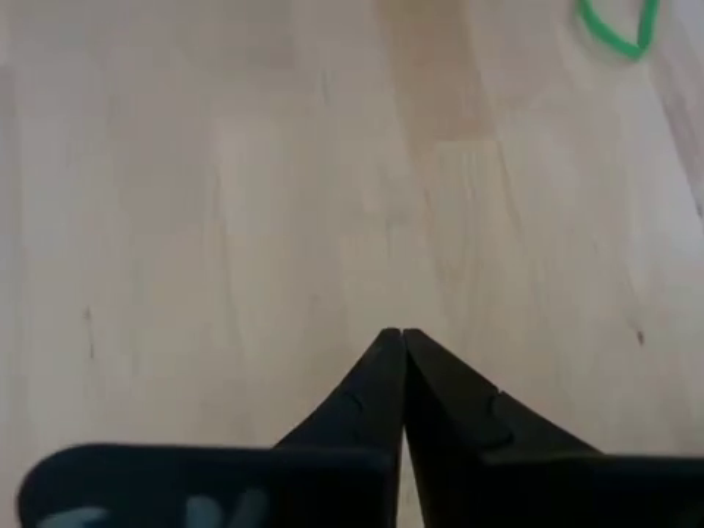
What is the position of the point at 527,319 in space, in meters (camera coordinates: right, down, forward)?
(0.082, 0.026, 0.223)

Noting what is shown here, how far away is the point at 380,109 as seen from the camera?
0.242 meters

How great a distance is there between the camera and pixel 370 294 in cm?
22.0

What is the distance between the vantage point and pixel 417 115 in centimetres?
24.3

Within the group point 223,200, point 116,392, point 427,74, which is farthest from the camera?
point 427,74

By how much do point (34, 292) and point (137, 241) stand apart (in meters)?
0.050

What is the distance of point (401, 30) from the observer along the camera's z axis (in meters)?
0.254

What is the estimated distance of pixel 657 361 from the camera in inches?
8.78

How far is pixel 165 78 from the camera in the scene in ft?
0.779

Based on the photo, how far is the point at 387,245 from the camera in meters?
0.226

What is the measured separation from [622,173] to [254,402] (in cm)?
21.4

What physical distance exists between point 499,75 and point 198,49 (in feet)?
0.515

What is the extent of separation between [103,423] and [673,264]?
27.6 cm

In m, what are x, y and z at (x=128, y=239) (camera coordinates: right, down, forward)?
(-0.104, -0.011, 0.218)

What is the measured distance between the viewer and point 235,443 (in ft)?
0.660

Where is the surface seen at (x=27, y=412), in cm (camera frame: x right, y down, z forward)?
(-13.9, 6.4, 19.8)

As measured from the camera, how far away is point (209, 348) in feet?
0.687

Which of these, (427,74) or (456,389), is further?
(427,74)

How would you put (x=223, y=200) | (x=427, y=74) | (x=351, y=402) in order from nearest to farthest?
(x=351, y=402) → (x=223, y=200) → (x=427, y=74)

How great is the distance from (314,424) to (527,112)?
0.757ft

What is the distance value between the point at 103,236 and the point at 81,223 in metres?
0.012

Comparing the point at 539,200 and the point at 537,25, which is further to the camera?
the point at 537,25

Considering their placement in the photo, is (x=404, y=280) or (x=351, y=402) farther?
(x=404, y=280)
